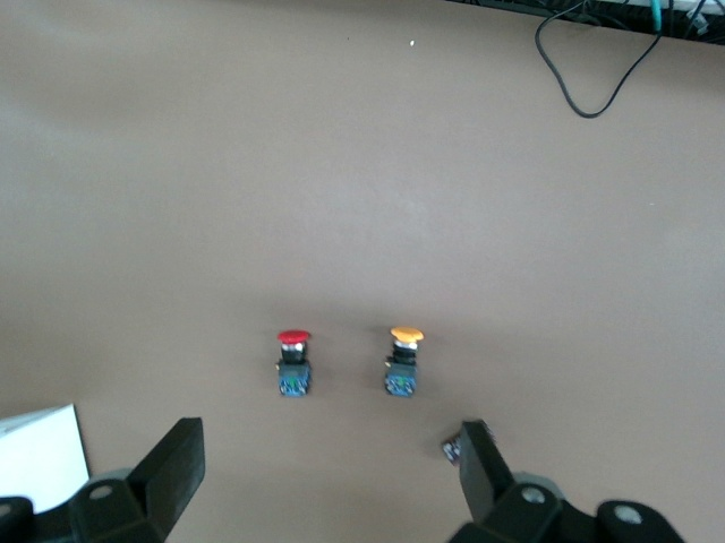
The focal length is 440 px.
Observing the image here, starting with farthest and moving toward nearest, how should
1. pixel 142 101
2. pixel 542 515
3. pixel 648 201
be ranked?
pixel 142 101
pixel 648 201
pixel 542 515

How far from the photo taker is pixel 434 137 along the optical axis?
1.769 feet

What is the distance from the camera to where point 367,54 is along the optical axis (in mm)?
540

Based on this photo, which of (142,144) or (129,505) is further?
(142,144)

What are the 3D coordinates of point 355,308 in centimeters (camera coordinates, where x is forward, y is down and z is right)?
(55.6, 4.4, -1.3)

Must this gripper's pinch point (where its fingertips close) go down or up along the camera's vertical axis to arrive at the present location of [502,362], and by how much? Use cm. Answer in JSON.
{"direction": "down", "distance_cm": 5.2}

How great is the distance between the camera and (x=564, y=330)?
21.19 inches

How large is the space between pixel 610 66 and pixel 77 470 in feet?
2.767

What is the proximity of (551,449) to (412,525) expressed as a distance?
0.662 ft

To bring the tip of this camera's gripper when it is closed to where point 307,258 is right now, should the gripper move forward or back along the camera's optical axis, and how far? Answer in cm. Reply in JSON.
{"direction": "forward", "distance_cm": 39.3}

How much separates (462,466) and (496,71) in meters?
0.512

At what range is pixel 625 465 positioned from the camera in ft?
1.772

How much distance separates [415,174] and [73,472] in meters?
0.581

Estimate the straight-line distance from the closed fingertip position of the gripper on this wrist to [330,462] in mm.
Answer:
445

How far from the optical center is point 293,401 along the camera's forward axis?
1.861ft

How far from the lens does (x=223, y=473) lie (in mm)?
578

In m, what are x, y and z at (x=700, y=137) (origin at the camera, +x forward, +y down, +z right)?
(0.517, -0.162, 0.399)

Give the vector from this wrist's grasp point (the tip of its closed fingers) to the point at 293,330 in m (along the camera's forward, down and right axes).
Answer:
(0.398, 0.014, -0.080)

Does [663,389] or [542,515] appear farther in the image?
[663,389]

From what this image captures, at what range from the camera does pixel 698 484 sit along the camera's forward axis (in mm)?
535

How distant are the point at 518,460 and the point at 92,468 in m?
0.566

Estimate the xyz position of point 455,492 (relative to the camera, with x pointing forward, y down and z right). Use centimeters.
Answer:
(55.7, 28.1, 11.6)

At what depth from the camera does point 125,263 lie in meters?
0.574

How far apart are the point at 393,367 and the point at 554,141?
1.102ft

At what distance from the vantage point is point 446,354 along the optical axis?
0.550 meters

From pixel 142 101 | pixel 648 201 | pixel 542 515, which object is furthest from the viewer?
pixel 142 101

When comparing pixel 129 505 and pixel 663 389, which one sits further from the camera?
pixel 663 389
